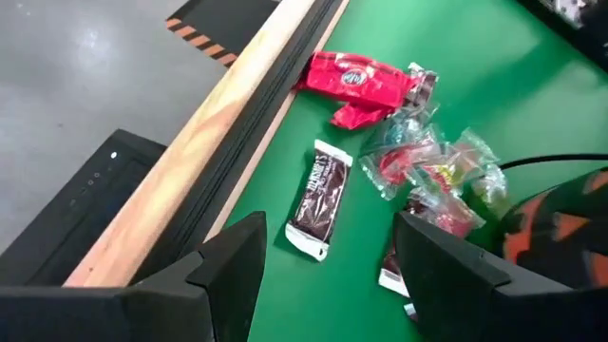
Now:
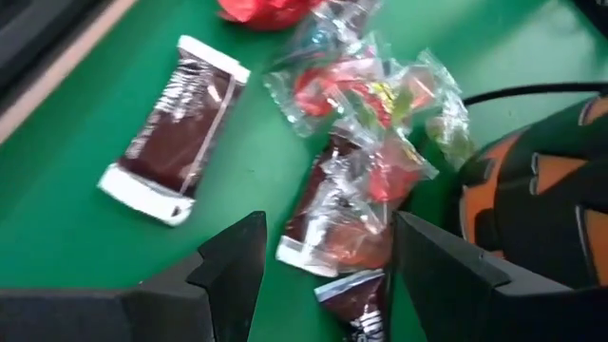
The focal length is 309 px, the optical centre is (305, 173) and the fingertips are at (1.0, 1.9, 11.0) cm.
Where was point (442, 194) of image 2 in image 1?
[489, 239]
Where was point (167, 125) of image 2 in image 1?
[314, 199]
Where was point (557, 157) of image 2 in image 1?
[570, 215]
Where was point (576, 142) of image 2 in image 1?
[582, 205]
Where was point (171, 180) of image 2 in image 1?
[317, 233]
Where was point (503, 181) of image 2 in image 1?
[535, 231]
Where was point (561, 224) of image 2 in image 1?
[574, 262]
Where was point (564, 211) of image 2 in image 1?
[576, 253]
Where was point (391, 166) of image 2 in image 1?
[452, 220]
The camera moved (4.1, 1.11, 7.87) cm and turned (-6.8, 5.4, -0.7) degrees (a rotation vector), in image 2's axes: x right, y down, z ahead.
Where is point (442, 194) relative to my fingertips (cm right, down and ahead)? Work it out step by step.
Same point in image 1: (489, 239)
Lens distortion: small
With the camera's turn undone = (489, 239) rotated by (6.8, -5.4, 0.7) degrees = (448, 201)
Shift in y = 201 - 194 = 7 px, too small to triangulate
Depth by eye ≈ 18.4 cm
Right of the camera = (x - centre x) × depth / focal length = (442 - 305) × 18.4 / 309 = 8.2 cm
Down from the camera = (y - centre y) × depth / focal length = (194 - 173) × 18.4 / 309 = 1.3 cm
Offset = (right, down, depth) - fingertips = (8.2, 1.3, 18.4) - (1.0, 1.9, 11.0) = (7.2, -0.6, 7.4) cm
If I closed now, would that point be between the fingertips? no
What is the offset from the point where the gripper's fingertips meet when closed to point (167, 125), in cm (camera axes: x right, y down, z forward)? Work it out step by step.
Same point in image 1: (314, 199)
Lens distortion: small
With the camera's turn undone = (314, 199) rotated by (6.8, -5.4, 0.7) degrees = (285, 162)
Shift in x = 285 - 167 = 118 px
Pixels from centre = 285 - 305 = -20 px
Depth = (focal length × move right - pixels from centre × move ahead) / shift = (309 × 4.1 - (-20) × 7.87) / 118 = (1266.9 - (-157.4)) / 118 = 1424.3 / 118 = 12.1 cm
Right of the camera = (x - centre x) × depth / focal length = (167 - 305) × 12.1 / 309 = -5.4 cm
Down from the camera = (y - centre y) × depth / focal length = (125 - 173) × 12.1 / 309 = -1.9 cm
Offset = (right, down, depth) - fingertips = (-5.4, -1.9, 12.1) - (1.0, 1.9, 11.0) = (-6.4, -3.8, 1.1) cm
If I closed now, would that point be between the fingertips? no
